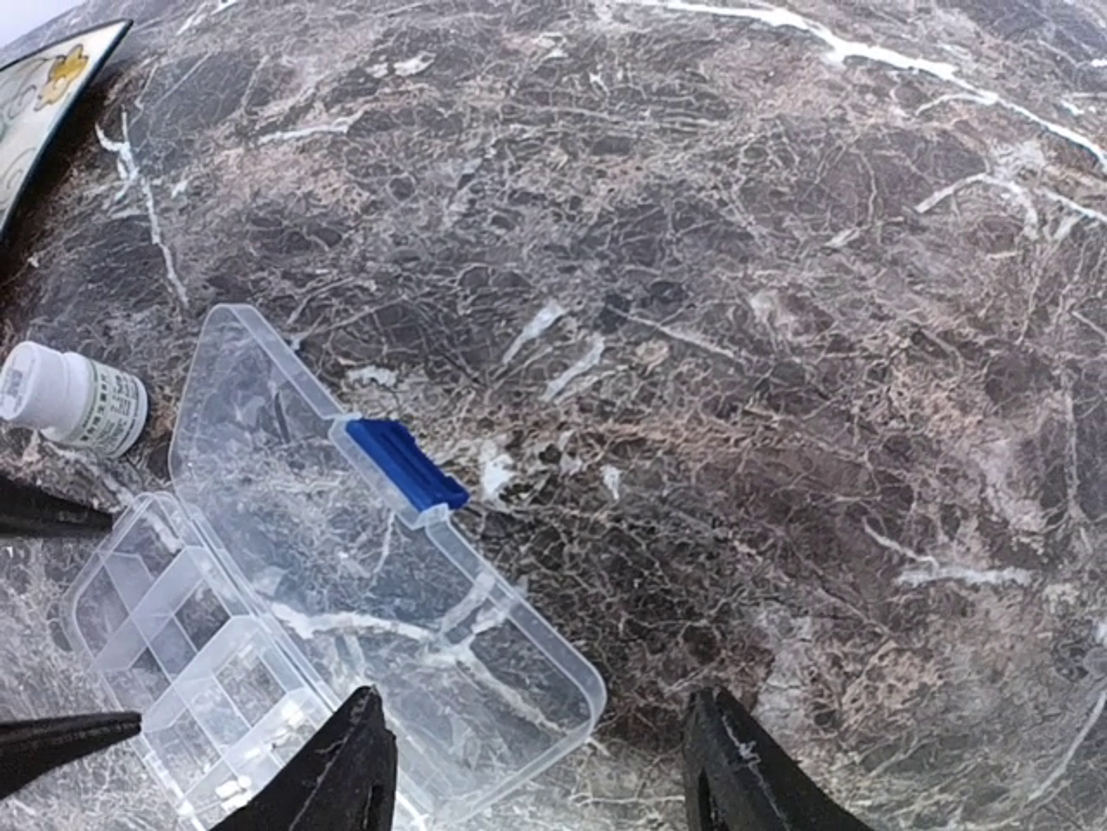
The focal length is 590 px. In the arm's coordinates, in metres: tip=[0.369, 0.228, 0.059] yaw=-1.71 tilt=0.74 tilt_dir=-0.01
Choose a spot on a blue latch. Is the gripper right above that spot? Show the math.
Blue latch: pixel (390, 445)
Where the gripper would land: (562, 677)
Error right in the picture: about -0.031 m
Error up in the picture: about 0.051 m
Picture right, in the arm's axes = (cos(yaw), sin(yaw)) = (cos(-1.71), sin(-1.71)) = (-0.139, -0.990)
Picture up, in the arm's axes = (-sin(yaw), cos(yaw)) = (0.990, -0.139)
Move = error right * picture right + error up * picture up = -0.031 * (-0.139, -0.990) + 0.051 * (0.990, -0.139) = (0.055, 0.024) m
Target = tip + move = (0.369, 0.228) + (0.055, 0.024) = (0.424, 0.252) m
Distance to move = sqrt(0.055^2 + 0.024^2) = 0.060 m
Lined up (within 0.02 m)? 0.060 >= 0.02, so no
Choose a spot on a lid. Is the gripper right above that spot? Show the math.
Lid: pixel (305, 572)
Where the gripper would land: (562, 677)
Error right in the picture: about -0.072 m
Error up in the picture: about 0.025 m
Picture right, in the arm's axes = (cos(yaw), sin(yaw)) = (cos(-1.71), sin(-1.71)) = (-0.139, -0.990)
Picture up, in the arm's axes = (-sin(yaw), cos(yaw)) = (0.990, -0.139)
Move = error right * picture right + error up * picture up = -0.072 * (-0.139, -0.990) + 0.025 * (0.990, -0.139) = (0.035, 0.068) m
Target = tip + move = (0.369, 0.228) + (0.035, 0.068) = (0.404, 0.296) m
Distance to move = sqrt(0.035^2 + 0.068^2) = 0.076 m
Lined up (within 0.02 m)? 0.076 >= 0.02, so no
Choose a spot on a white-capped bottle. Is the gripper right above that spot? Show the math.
White-capped bottle: pixel (87, 405)
Where the gripper would land: (562, 677)
Error right in the picture: about -0.144 m
Error up in the picture: about 0.069 m
Picture right, in the arm's axes = (cos(yaw), sin(yaw)) = (cos(-1.71), sin(-1.71)) = (-0.139, -0.990)
Picture up, in the arm's axes = (-sin(yaw), cos(yaw)) = (0.990, -0.139)
Move = error right * picture right + error up * picture up = -0.144 * (-0.139, -0.990) + 0.069 * (0.990, -0.139) = (0.088, 0.133) m
Target = tip + move = (0.369, 0.228) + (0.088, 0.133) = (0.457, 0.361) m
Distance to move = sqrt(0.088^2 + 0.133^2) = 0.159 m
Lined up (within 0.02 m)? 0.159 >= 0.02, so no
